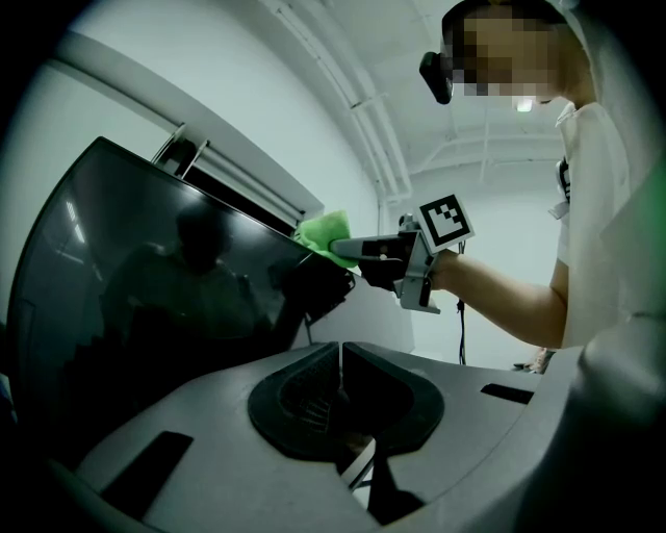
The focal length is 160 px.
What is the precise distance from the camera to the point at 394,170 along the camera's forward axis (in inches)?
76.06

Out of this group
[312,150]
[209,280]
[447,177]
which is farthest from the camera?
[447,177]

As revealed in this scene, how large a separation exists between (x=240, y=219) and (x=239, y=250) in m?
0.027

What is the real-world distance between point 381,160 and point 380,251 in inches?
73.69

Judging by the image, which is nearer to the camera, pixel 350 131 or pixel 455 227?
pixel 455 227

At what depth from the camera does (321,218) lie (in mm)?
245

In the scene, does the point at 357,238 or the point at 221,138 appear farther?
the point at 221,138

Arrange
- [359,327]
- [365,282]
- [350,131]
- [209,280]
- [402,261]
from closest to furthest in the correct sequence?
1. [209,280]
2. [402,261]
3. [359,327]
4. [365,282]
5. [350,131]

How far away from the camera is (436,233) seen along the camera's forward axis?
162 millimetres

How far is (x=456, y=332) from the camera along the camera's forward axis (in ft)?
4.683

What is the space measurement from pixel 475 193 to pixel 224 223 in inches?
112.45

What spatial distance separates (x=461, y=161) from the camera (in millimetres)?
1772

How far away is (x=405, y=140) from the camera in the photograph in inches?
71.99

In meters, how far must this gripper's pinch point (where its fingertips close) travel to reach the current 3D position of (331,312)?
0.085

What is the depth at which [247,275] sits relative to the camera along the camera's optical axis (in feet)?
0.368

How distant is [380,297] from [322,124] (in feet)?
4.652

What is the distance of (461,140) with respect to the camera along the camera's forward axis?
1.501 meters

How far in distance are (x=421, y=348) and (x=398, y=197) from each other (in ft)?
6.382

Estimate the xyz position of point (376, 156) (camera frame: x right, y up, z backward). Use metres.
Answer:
(0.448, 1.248, -1.575)

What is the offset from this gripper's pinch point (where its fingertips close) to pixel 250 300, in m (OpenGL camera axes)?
(-0.081, 0.024, -0.011)

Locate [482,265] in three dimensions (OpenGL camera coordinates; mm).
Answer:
(186, -1, -159)

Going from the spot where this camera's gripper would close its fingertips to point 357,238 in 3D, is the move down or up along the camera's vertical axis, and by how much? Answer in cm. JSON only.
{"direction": "up", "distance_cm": 8.9}

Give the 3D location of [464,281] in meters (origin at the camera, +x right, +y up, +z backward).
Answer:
(0.163, -0.021, -0.169)

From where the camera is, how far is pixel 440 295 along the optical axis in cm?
164.0

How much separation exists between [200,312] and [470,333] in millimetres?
2127

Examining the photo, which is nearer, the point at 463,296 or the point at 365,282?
the point at 463,296

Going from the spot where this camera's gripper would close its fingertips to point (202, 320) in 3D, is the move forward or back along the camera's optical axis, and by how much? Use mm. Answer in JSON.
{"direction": "back", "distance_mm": 31}
